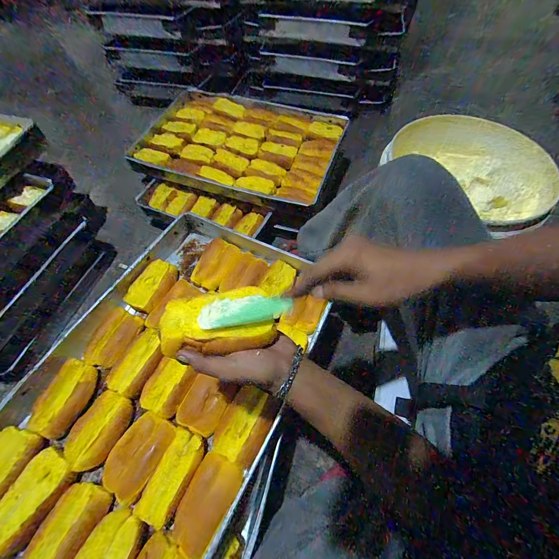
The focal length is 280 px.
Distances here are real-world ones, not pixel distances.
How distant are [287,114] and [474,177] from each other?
26.60 inches

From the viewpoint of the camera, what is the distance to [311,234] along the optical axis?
654mm

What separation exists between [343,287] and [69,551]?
0.552 m

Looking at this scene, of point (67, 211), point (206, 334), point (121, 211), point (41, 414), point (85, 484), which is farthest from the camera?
point (121, 211)

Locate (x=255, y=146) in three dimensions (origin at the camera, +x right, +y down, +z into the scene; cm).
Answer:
(-8.0, -43.6, 92.0)

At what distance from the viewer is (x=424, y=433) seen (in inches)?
14.47

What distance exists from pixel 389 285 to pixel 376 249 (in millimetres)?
64

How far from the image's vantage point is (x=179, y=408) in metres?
0.482

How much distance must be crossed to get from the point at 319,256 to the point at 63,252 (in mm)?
710

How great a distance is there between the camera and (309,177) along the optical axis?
0.851m

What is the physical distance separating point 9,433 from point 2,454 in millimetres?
31

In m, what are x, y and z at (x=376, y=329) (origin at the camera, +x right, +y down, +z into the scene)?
(0.160, 0.082, 0.462)

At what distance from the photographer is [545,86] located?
1.484ft

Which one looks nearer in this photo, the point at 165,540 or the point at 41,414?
the point at 165,540

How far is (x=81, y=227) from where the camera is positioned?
31.18 inches

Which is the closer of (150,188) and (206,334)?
(206,334)

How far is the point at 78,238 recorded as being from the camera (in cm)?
79.2

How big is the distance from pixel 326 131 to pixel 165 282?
74.0 centimetres

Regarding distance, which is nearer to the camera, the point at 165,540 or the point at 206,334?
the point at 206,334

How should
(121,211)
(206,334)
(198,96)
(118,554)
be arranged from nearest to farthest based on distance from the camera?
(206,334), (118,554), (121,211), (198,96)

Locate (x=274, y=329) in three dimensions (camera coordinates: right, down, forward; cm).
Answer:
(-0.5, 5.3, 29.4)

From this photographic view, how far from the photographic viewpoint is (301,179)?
0.846 meters

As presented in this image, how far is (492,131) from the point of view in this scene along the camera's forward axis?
607 mm
